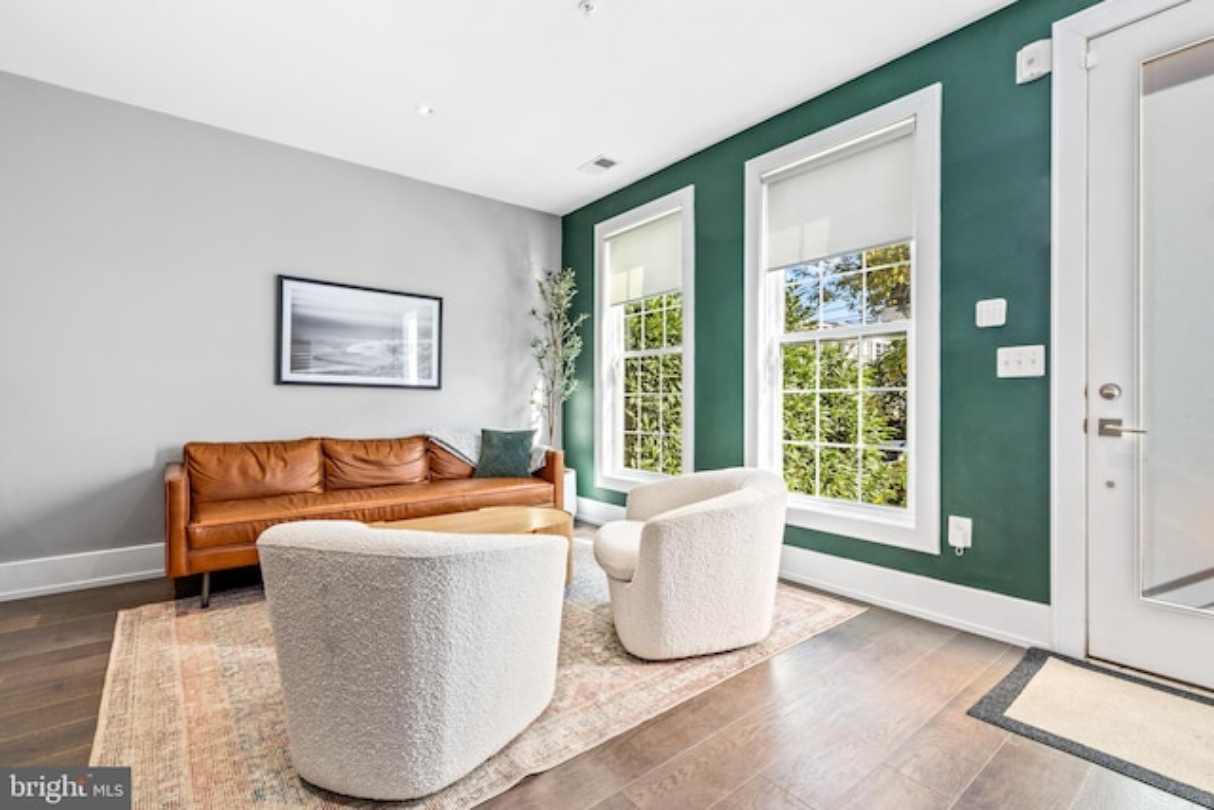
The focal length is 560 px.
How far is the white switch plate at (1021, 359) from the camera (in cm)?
242.2
